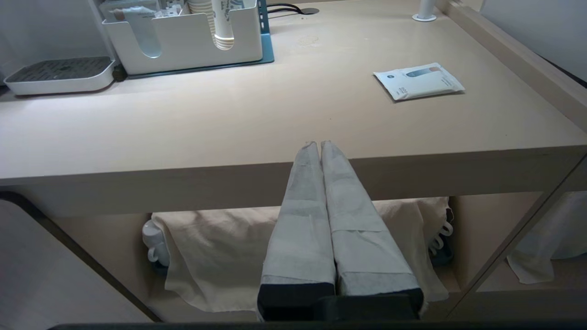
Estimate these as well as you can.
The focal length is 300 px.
Input: does the camera sit more than 1400 millimetres from the point at (178, 232)
(1) Yes
(2) No
Output: (2)
Input: does the camera sit more than 300 millimetres from the point at (467, 128)
(1) Yes
(2) No
Output: (1)
Input: does the camera sit more than 600 millimetres from the point at (474, 146)
(1) Yes
(2) No
Output: (2)
Input: does the camera sit more than 180 millimetres from the point at (246, 179)
(1) Yes
(2) No
Output: (1)
